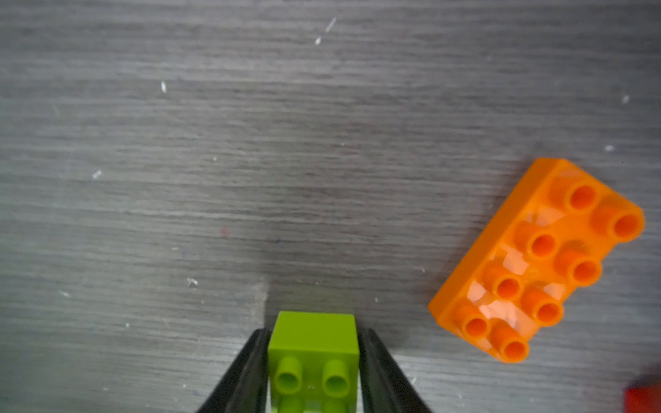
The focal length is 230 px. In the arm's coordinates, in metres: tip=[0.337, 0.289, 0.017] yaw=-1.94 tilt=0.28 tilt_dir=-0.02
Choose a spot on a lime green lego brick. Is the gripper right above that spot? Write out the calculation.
Lime green lego brick: at (313, 343)
Going straight down, the gripper lands at: (323, 339)
Gap right in the image: about -0.002 m
Gap up in the image: about 0.009 m
Image right, in the arm's axes = (cos(yaw), sin(yaw)) = (cos(-1.94), sin(-1.94)) = (-0.361, -0.933)
Image up, in the arm's axes = (-sin(yaw), cos(yaw)) = (0.933, -0.361)
Move = gap right * image right + gap up * image up = -0.002 * (-0.361, -0.933) + 0.009 * (0.933, -0.361) = (0.009, -0.001) m
Target = tip + move = (0.337, 0.289) + (0.009, -0.001) = (0.346, 0.288) m
Distance to move = sqrt(0.009^2 + (-0.001)^2) = 0.009 m
Lined up (within 0.02 m)? 0.009 < 0.02, so yes
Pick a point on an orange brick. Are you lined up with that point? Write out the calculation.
Orange brick: at (536, 261)
Going straight down, the gripper lands at: (323, 339)
Gap right in the image: about 0.071 m
Gap up in the image: about 0.037 m
Image right, in the arm's axes = (cos(yaw), sin(yaw)) = (cos(-1.94), sin(-1.94)) = (-0.361, -0.933)
Image up, in the arm's axes = (-sin(yaw), cos(yaw)) = (0.933, -0.361)
Move = gap right * image right + gap up * image up = 0.071 * (-0.361, -0.933) + 0.037 * (0.933, -0.361) = (0.009, -0.080) m
Target = tip + move = (0.337, 0.289) + (0.009, -0.080) = (0.346, 0.209) m
Distance to move = sqrt(0.009^2 + (-0.080)^2) = 0.081 m
Lined up (within 0.02 m)? 0.081 >= 0.02, so no
